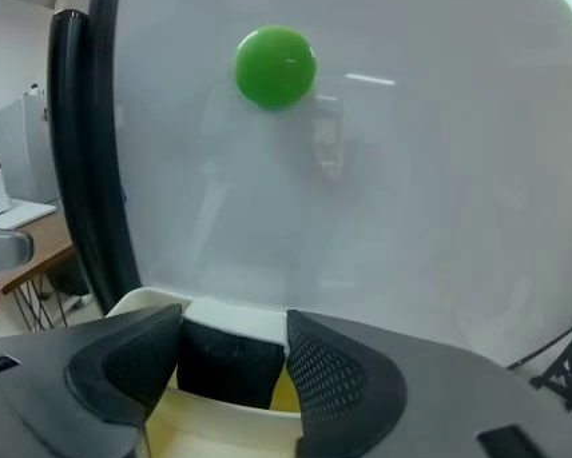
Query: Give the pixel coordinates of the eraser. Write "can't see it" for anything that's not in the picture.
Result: (x=229, y=367)
